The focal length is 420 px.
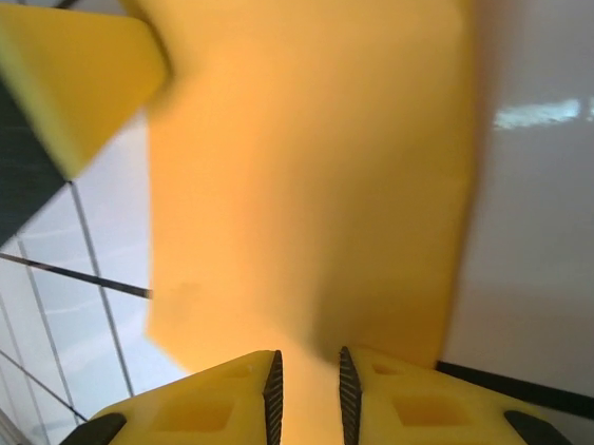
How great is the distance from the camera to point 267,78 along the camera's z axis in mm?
87

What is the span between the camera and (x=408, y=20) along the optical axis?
65mm

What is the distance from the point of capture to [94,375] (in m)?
0.219

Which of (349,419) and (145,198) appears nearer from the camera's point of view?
(349,419)

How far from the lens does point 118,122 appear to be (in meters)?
0.093

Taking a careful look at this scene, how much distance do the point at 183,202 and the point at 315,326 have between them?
5.3 cm

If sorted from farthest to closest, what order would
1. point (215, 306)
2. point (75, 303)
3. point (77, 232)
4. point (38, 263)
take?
point (38, 263) → point (75, 303) → point (77, 232) → point (215, 306)

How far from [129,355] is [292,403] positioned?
0.098m

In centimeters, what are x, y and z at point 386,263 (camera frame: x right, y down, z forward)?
(1.7, 0.8, 8.0)

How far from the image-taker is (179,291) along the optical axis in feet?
0.443

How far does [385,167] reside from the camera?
7.4 centimetres

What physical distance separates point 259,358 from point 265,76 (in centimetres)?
5.8

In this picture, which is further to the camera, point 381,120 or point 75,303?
point 75,303

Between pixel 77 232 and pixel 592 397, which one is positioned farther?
pixel 77 232

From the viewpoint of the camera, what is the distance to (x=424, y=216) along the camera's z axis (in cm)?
7.2

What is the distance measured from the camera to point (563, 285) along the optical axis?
0.199 feet

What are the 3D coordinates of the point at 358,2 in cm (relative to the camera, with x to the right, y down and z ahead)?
(1.0, -3.7, 6.9)

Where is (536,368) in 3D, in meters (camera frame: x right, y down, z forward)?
(0.039, 0.024, 0.067)

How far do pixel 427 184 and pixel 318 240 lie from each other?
29 millimetres

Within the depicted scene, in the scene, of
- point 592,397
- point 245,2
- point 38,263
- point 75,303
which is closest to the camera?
point 592,397

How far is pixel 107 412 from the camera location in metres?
0.066

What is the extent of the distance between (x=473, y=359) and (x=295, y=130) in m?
0.055
